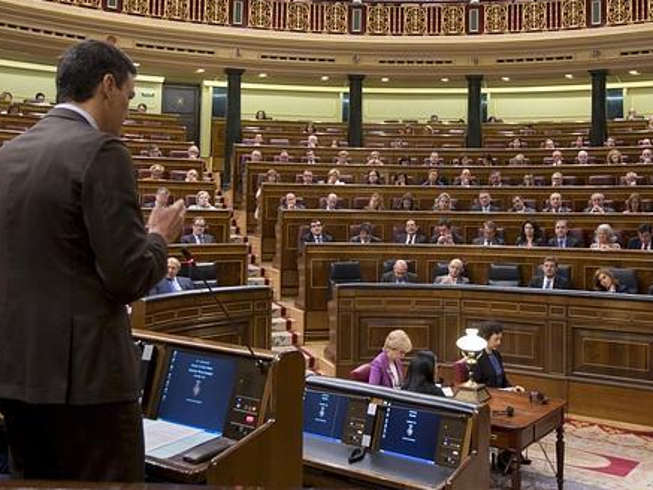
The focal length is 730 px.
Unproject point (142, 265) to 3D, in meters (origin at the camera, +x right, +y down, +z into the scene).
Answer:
(-0.31, 0.03, 1.22)

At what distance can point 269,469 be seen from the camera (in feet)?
5.89

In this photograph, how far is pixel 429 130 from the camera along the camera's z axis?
50.8 ft

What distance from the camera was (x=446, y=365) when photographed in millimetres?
6444

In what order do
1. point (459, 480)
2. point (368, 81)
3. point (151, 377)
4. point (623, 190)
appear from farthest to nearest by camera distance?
point (368, 81) > point (623, 190) > point (459, 480) > point (151, 377)

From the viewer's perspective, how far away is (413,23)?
543 inches

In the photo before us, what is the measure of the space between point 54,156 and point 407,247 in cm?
651

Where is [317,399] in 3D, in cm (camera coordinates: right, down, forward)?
(-4, 65, 307)

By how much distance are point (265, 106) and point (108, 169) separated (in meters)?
16.5

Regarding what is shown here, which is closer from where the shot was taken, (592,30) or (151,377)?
(151,377)

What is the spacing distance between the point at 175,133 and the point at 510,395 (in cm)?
1000

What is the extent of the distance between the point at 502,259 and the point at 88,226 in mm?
6483

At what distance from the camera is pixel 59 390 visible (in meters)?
1.21

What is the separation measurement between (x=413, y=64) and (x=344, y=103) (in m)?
3.81

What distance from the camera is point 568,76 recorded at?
46.3 feet

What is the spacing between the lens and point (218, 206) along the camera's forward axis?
1014 cm

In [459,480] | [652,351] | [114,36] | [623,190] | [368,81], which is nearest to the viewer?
[459,480]

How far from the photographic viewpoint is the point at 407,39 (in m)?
13.6

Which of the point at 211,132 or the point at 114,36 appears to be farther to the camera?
the point at 211,132

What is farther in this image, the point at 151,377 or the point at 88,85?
the point at 151,377

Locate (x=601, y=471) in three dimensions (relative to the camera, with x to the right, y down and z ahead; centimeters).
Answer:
(176, 145, 479)

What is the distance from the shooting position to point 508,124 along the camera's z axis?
15.5m

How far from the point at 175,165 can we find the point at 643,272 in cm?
630
